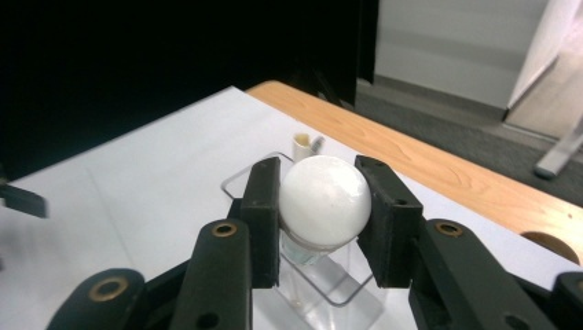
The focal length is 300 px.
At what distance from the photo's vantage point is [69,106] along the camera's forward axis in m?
0.760

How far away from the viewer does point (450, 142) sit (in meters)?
1.382

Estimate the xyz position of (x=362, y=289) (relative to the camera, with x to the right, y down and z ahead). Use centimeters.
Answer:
(4.3, 7.5, 17.9)

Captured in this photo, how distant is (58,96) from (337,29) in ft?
3.307

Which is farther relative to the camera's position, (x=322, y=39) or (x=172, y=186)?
(x=322, y=39)

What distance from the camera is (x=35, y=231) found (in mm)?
364

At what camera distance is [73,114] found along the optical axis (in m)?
0.774

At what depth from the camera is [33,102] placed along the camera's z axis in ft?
2.313

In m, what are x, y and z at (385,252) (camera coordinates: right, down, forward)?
(0.025, 0.023, 0.078)

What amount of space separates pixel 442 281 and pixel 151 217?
1.191 feet

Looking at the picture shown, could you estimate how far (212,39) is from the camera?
0.987 m

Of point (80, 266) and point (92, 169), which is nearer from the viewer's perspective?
point (80, 266)

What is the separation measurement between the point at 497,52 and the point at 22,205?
163.8cm

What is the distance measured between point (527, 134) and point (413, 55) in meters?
0.661

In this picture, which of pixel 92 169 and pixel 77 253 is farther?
pixel 92 169

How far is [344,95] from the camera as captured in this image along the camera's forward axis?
1442 millimetres

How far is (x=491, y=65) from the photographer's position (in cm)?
134.6
